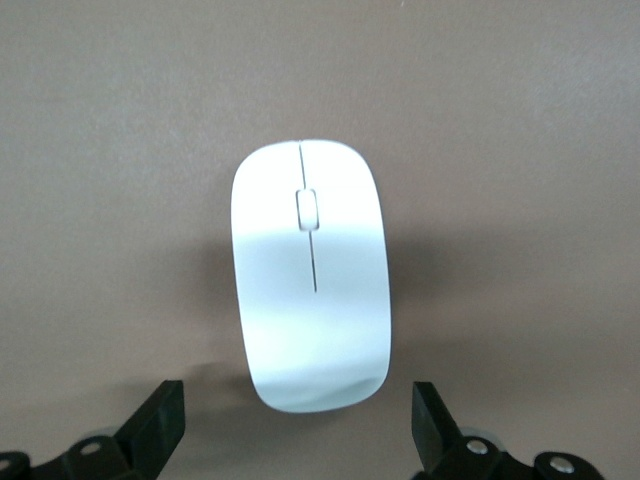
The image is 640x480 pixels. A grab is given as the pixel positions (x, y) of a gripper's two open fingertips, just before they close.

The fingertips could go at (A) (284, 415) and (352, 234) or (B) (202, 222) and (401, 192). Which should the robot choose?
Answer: B

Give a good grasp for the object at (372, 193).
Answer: [[213, 286], [403, 270]]

